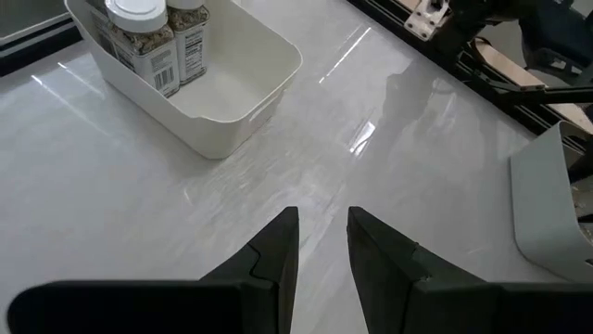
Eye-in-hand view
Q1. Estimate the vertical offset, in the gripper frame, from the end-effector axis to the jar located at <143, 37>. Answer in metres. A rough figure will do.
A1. up by 0.07

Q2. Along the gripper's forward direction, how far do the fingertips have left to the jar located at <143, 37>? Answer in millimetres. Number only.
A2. 175

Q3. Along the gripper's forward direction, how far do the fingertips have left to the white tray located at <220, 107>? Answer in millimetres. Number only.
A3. 252

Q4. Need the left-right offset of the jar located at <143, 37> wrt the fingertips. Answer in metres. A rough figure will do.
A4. left by 0.14

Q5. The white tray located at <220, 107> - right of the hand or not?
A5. No

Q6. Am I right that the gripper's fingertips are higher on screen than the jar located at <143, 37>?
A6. No

